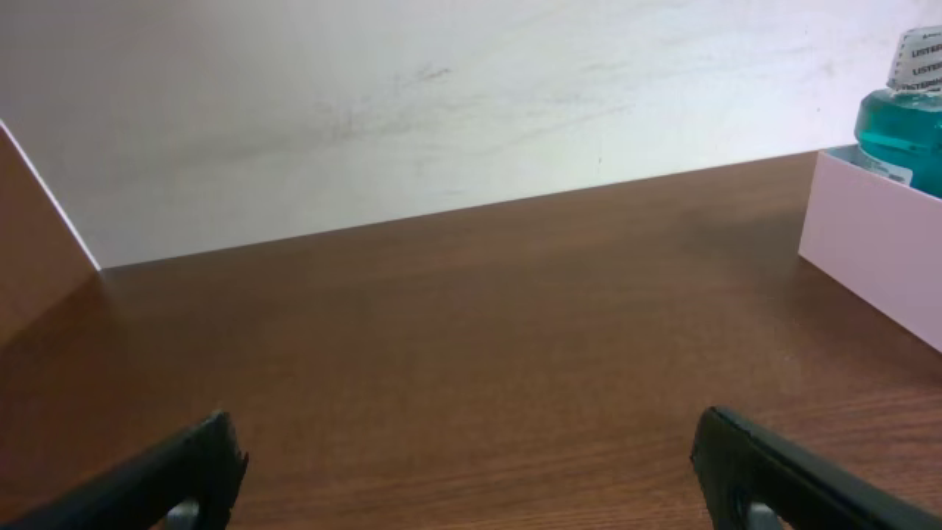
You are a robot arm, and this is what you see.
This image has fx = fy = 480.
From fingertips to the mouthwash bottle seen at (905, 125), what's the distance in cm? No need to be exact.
I estimate 38 cm.

